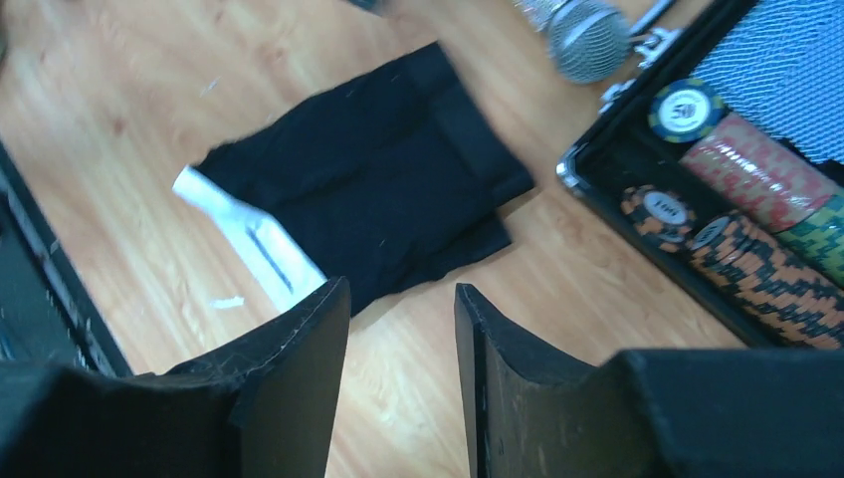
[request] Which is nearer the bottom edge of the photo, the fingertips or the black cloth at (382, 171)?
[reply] The fingertips are nearer the bottom of the photo than the black cloth at (382, 171).
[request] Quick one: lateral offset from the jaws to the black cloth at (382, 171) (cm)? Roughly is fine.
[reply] For the black cloth at (382, 171): 2 centimeters to the left.
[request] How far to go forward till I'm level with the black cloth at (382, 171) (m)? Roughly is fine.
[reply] Estimated 0.16 meters.
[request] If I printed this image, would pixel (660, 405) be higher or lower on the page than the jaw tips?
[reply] Pixel (660, 405) is lower in the image.
